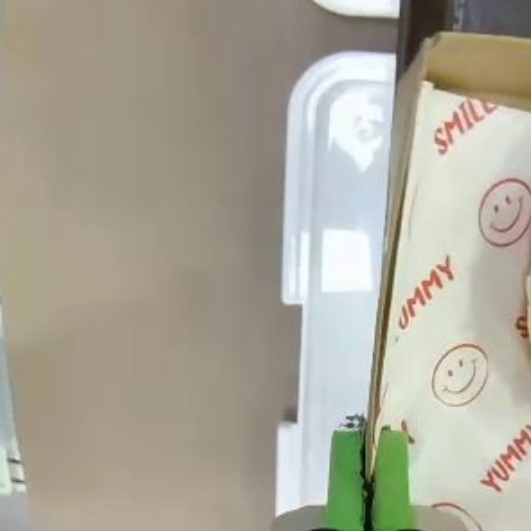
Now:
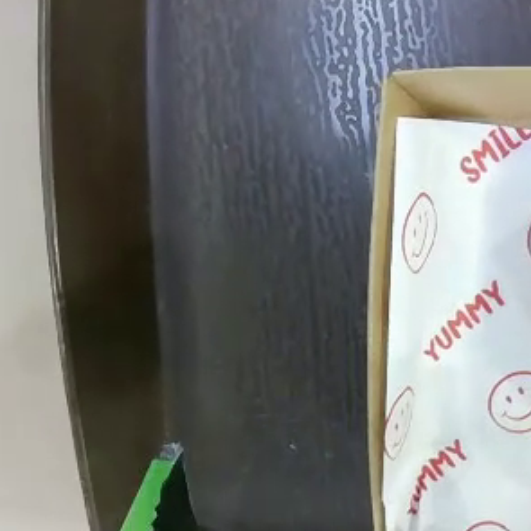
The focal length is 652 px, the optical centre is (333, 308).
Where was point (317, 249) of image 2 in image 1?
hidden
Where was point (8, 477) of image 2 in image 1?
[142, 450]
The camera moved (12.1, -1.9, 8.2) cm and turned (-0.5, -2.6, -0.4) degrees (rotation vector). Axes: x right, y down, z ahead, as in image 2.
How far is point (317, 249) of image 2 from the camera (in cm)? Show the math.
In image 1: hidden, so can't triangulate
Depth by eye ≈ 37.3 cm
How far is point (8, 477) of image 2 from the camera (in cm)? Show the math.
In image 1: (142, 450)
Lens distortion: too large to triangulate
Depth by eye ≈ 47.3 cm
